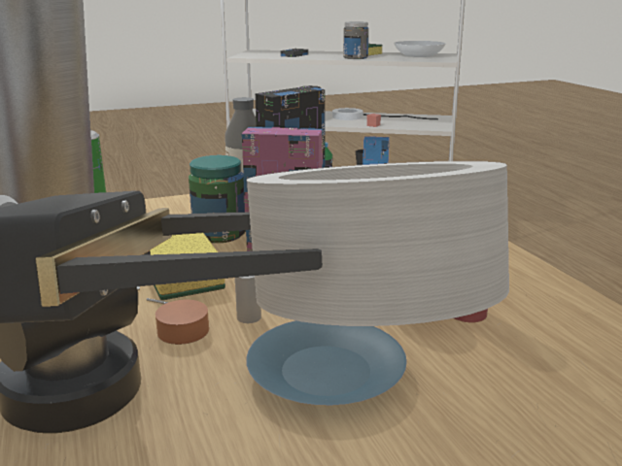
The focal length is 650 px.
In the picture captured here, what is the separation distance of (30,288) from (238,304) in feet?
1.46

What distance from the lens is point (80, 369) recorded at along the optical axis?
518mm

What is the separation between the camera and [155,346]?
0.63m

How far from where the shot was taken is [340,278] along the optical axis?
0.21m

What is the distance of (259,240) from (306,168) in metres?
0.54

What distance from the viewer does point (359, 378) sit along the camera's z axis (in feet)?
1.86

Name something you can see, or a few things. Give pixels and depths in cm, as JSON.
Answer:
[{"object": "plate", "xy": [326, 362], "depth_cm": 59.2}]

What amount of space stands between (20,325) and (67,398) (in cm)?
7.2

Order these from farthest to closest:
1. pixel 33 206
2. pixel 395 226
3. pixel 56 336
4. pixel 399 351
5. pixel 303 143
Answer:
pixel 303 143 > pixel 399 351 > pixel 56 336 > pixel 33 206 > pixel 395 226

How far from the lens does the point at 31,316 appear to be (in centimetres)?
22.4

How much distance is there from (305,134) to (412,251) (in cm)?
56.4

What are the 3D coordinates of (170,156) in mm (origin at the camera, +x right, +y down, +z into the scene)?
(-817, -444, 3784)

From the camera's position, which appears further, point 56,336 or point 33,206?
point 56,336

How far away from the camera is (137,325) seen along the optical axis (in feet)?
2.18

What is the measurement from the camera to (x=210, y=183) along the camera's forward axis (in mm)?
831

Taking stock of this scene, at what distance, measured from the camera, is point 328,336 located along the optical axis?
624 millimetres

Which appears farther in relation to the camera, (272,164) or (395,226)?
(272,164)

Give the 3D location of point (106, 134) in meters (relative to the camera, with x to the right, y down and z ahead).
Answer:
(-1.361, -0.656, 4.329)
